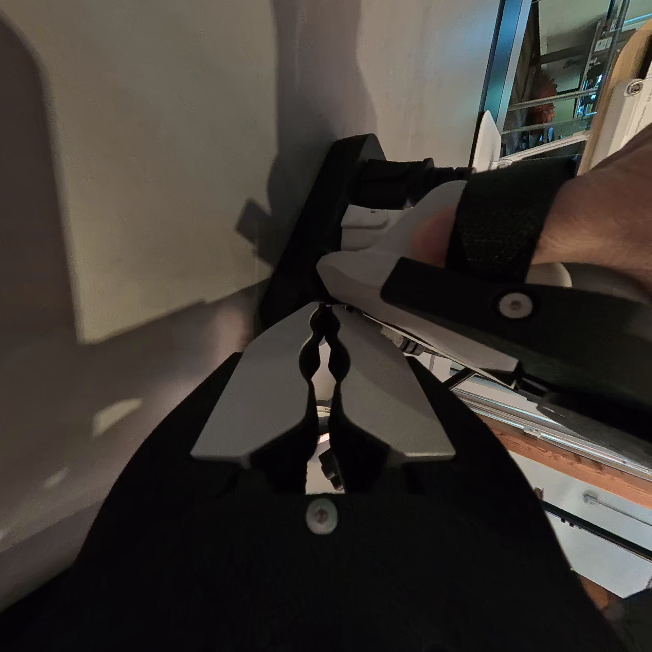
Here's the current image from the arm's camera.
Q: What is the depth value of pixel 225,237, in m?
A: 0.121 m, roughly.
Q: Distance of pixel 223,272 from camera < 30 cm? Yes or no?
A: yes
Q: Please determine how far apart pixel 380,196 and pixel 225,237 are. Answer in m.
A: The distance is about 0.080 m.
